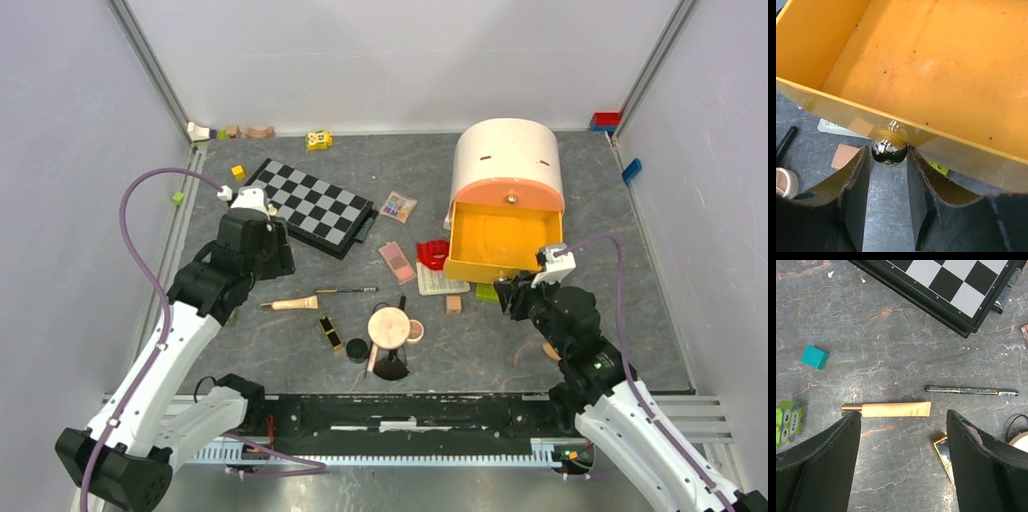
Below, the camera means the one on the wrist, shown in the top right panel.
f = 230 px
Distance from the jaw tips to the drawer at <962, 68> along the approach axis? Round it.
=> The drawer at <962, 68> is 8 cm ahead.
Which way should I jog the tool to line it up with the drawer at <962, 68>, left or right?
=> Right.
